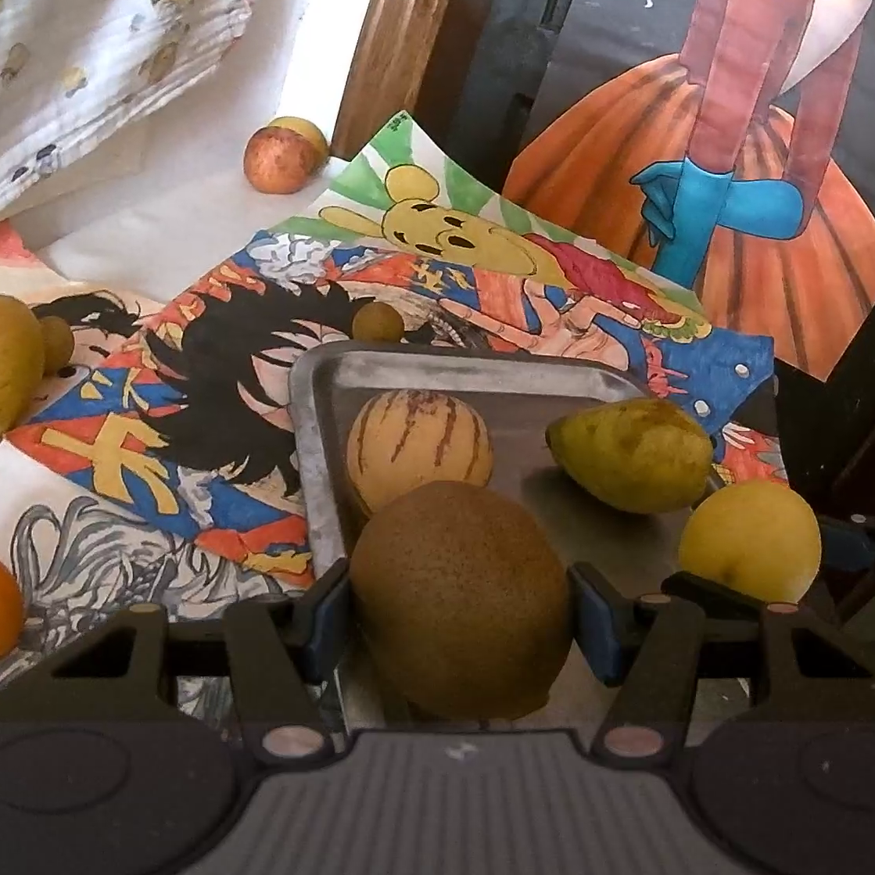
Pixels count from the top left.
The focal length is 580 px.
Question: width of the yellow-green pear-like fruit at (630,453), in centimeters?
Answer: About 6.6 cm.

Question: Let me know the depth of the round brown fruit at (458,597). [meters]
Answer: About 0.121 m.

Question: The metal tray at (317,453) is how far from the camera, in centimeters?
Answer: About 21.5 cm.

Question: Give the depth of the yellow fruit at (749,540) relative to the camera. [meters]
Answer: About 0.179 m.

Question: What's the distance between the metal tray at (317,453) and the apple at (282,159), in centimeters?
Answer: About 33.8 cm.

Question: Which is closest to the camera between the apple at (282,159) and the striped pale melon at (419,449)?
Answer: The striped pale melon.

